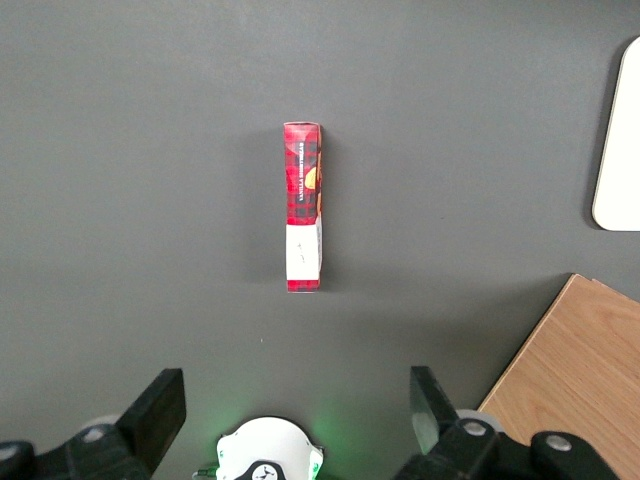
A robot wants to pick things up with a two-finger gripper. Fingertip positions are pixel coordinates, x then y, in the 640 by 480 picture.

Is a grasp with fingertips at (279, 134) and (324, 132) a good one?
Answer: No

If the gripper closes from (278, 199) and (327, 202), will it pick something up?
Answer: Yes

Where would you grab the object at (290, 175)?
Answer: [[281, 209], [324, 209]]

